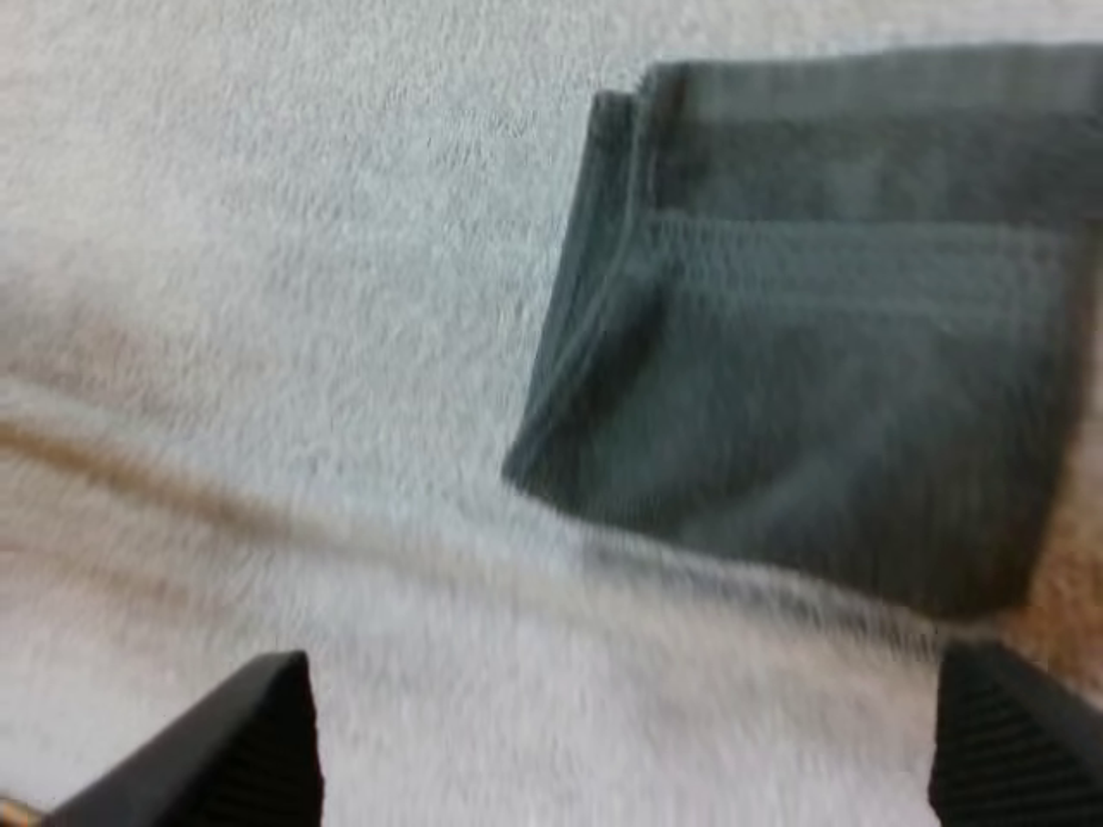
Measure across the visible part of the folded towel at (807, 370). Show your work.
Actual size ~ 16.1 cm
Opposite edges: (760, 562), (887, 52)
Size in pixels = sqrt((887 - 760)**2 + (562 - 52)**2) = 526 px
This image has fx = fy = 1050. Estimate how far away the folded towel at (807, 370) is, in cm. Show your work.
Distance from the camera = focal length * actual size / size in pixels = 1050 * 16.1 / 526 = 32.1 cm
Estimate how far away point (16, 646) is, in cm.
47.5
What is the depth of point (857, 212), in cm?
32.4
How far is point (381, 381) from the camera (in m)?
0.400
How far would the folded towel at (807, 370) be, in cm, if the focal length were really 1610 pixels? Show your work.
Distance from the camera = focal length * actual size / size in pixels = 1610 * 16.1 / 526 = 49.3 cm
